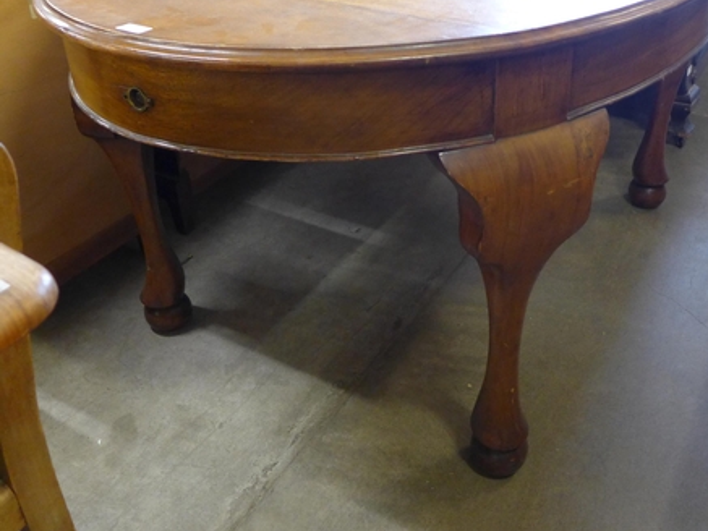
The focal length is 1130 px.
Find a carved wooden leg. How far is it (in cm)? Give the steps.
Location: (516, 253)
Edges: (483, 473), (541, 130)
Size in pixels = √((541 - 483)² + (473 - 130)²) = 348 px
Physical size ≈ 58.8 cm
Depth = focal length · physical size / size in pixels = 1130 · 58.8 / 348 = 190.9 cm
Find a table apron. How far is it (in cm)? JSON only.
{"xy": [381, 93], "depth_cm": 175.7}
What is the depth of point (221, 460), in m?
2.29
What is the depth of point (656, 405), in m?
2.39
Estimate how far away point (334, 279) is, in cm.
282.1
